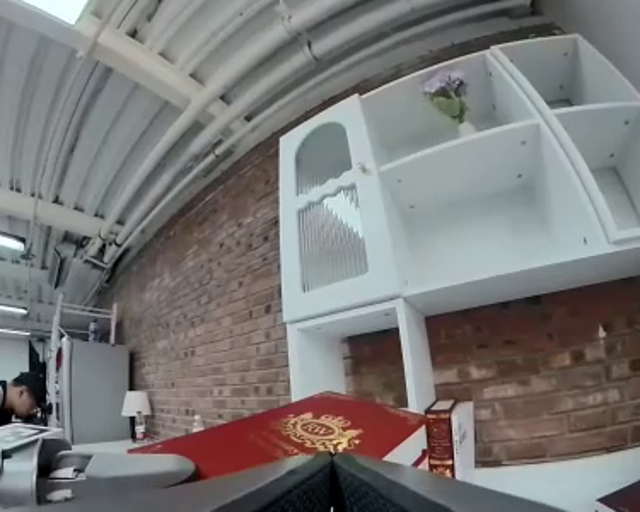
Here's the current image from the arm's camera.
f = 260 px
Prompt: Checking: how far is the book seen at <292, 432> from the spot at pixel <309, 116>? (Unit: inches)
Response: Roughly 61.5 inches.

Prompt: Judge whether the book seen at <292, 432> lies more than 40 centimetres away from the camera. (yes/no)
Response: no

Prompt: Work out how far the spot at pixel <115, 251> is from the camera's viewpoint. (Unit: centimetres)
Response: Estimated at 240.1 centimetres.

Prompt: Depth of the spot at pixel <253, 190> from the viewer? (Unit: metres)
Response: Its depth is about 1.488 metres.

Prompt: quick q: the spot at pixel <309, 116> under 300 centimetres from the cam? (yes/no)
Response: yes

